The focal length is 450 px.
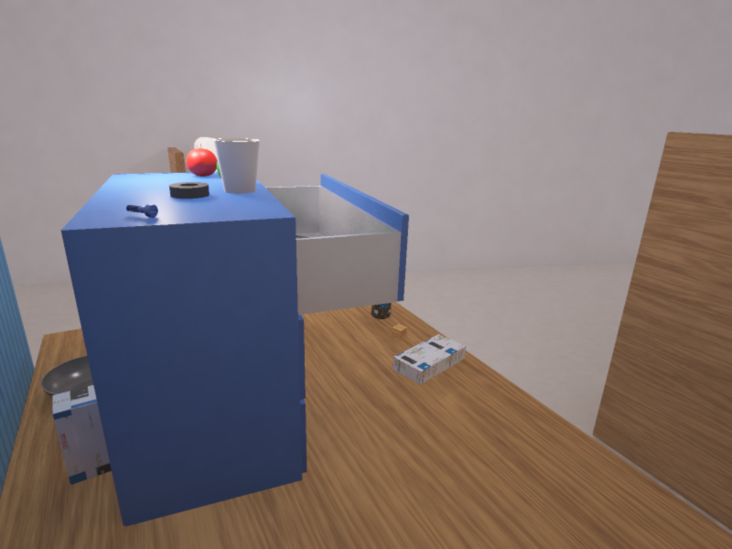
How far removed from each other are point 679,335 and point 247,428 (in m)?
1.671

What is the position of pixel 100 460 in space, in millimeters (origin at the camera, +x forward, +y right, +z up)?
(835, -493, -345)

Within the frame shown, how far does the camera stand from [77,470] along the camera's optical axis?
32.17 inches

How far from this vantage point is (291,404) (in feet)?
2.562

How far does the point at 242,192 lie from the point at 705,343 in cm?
170.2

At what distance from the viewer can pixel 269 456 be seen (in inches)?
31.51

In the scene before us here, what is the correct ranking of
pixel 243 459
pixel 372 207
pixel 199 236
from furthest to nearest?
pixel 372 207 → pixel 243 459 → pixel 199 236

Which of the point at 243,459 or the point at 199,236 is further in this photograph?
the point at 243,459

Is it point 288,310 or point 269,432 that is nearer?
point 288,310

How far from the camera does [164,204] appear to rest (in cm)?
73.2

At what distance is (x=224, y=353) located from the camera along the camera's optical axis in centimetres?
70.4

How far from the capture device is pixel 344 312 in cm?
154.6

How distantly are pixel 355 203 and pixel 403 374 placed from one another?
49.3 cm

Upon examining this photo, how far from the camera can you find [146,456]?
71.4 cm

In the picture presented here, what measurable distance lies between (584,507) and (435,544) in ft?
0.954

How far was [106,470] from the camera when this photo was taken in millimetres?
847

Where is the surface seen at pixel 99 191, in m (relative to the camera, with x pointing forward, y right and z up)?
(0.819, -0.485, 0.151)

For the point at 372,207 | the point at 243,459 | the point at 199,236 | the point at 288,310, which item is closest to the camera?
the point at 199,236

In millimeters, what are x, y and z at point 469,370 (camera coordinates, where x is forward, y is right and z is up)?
(1224, 283, -260)

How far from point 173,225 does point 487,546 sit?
693mm

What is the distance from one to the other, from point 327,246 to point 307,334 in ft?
2.359

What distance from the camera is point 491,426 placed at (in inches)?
39.59
